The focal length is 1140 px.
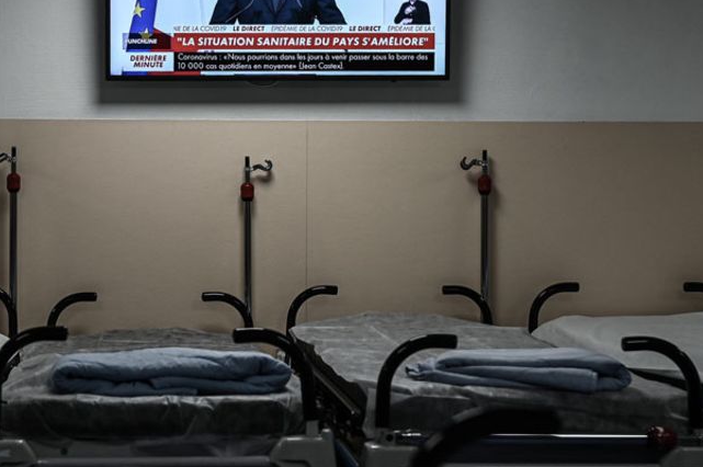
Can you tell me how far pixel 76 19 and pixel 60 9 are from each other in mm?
77

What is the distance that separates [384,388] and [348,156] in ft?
6.91

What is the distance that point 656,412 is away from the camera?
124 inches

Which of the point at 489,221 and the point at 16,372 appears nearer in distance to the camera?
the point at 16,372

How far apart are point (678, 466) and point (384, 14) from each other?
2522mm

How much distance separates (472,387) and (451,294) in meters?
1.81

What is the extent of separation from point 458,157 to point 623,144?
0.73 m

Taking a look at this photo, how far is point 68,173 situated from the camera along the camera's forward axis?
4833 mm

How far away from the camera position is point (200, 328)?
193 inches

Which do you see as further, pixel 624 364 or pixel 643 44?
pixel 643 44

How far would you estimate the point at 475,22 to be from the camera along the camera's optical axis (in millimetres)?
5034

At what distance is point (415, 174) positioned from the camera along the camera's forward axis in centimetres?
500

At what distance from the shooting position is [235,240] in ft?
16.2

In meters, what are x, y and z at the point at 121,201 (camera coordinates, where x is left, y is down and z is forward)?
(0.99, -0.14, 4.87)

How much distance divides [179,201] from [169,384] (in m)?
1.92

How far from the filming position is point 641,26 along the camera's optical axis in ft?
16.8

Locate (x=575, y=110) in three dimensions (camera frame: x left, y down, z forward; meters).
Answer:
(-0.97, -0.53, 5.10)

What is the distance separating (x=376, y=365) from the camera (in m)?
3.51

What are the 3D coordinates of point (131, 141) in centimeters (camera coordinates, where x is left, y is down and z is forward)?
(95, -39, 487)

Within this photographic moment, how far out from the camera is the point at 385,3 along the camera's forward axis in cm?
490

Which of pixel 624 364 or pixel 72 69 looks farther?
pixel 72 69
